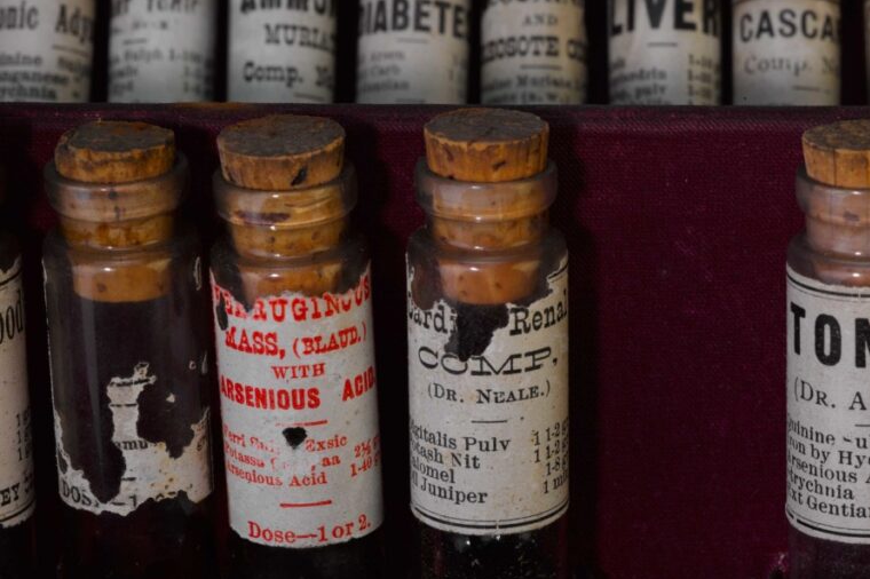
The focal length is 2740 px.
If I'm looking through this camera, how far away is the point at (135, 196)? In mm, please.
Its depth is about 331 millimeters.
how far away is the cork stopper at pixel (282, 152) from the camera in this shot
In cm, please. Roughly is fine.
That's 33 centimeters.
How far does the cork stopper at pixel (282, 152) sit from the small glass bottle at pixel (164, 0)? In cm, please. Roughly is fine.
About 9 centimeters.
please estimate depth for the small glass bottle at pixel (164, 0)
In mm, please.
The depth is 406 millimeters.
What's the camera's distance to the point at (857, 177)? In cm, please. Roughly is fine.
About 33 centimeters.
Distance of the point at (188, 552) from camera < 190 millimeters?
No
